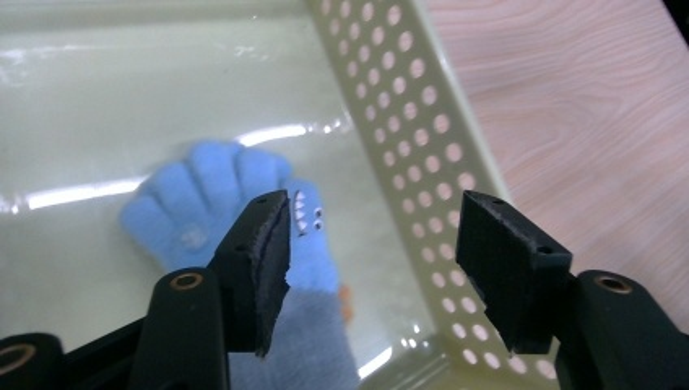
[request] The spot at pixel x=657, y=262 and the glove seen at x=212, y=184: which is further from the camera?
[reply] The spot at pixel x=657, y=262
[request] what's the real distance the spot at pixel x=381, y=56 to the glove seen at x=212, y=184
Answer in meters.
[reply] 0.112 metres
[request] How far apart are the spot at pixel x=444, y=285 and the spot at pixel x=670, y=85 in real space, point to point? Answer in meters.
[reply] 0.437 metres
